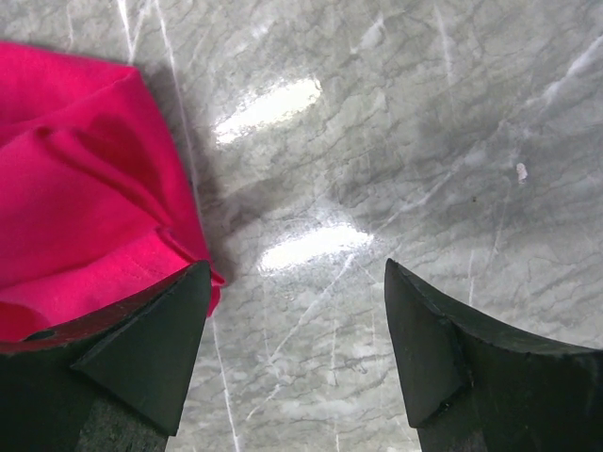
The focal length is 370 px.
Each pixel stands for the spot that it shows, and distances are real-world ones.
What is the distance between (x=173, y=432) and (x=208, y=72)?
0.148 metres

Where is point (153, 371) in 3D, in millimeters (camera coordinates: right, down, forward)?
(-40, 38, 95)

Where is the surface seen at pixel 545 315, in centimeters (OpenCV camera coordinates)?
(11.1, 4.3, 17.2)

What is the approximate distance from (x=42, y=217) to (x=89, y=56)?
0.086 metres

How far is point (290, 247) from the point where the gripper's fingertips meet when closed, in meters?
0.046

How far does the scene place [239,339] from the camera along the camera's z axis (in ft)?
0.747

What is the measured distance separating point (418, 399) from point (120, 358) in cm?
7.6

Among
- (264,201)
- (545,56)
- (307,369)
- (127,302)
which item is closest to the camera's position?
(127,302)

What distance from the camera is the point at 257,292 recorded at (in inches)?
8.30

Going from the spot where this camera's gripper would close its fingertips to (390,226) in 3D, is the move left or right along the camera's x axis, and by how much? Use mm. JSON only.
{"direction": "right", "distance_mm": 44}

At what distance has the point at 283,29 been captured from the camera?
157 mm

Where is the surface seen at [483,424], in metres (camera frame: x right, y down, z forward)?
(0.032, 0.036, 0.067)

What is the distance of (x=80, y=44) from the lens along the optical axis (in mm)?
184

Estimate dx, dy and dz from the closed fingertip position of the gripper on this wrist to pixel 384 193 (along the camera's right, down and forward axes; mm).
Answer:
(40, -33, 22)

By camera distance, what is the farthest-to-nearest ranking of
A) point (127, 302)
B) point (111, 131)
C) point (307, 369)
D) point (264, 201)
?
1. point (307, 369)
2. point (264, 201)
3. point (111, 131)
4. point (127, 302)

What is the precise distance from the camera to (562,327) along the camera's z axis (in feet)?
0.565

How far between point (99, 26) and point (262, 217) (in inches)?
4.81

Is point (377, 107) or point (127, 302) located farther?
point (377, 107)

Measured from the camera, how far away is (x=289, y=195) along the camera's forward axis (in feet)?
0.604

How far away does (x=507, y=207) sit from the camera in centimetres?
16.0

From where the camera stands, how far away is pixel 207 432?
0.883ft

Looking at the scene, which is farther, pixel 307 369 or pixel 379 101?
pixel 307 369

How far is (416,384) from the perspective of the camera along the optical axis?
10.3 cm

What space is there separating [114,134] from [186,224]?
0.168 feet

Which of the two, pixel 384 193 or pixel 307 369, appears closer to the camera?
pixel 384 193

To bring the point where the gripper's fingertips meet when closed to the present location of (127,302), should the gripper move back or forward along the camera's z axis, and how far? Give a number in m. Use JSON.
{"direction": "back", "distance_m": 0.049}

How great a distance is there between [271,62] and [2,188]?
12.5 centimetres
